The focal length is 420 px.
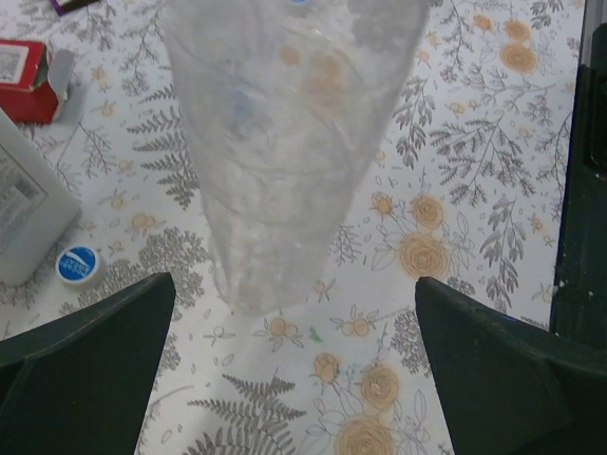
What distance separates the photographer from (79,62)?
1.197 feet

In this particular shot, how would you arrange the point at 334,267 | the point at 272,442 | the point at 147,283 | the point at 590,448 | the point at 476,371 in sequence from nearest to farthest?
the point at 590,448, the point at 476,371, the point at 147,283, the point at 272,442, the point at 334,267

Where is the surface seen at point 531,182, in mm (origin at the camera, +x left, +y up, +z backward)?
(-205, 41, -373)

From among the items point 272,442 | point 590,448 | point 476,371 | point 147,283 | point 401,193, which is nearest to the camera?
point 590,448

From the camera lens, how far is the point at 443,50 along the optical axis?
42.6 centimetres

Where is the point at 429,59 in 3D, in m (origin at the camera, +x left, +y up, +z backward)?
(-0.126, 0.168, -0.418)

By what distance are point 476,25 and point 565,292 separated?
29.3 centimetres

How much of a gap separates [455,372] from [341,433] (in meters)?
0.19

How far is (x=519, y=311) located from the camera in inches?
12.67

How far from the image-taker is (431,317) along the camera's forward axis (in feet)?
0.43

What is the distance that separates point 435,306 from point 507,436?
0.05m

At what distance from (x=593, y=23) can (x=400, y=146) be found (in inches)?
12.03

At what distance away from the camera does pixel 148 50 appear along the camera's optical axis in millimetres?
380

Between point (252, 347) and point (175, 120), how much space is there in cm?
20.1

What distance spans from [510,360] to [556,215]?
334 millimetres

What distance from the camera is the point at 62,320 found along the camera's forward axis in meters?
0.10

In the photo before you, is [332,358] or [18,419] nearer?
[18,419]

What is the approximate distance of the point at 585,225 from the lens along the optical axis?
0.36 metres

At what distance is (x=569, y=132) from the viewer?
40.2 centimetres

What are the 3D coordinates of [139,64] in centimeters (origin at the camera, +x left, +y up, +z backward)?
(14.8, 14.7, -37.2)

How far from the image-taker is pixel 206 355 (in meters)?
0.28

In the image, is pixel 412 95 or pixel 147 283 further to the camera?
pixel 412 95

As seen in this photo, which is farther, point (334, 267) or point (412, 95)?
point (412, 95)
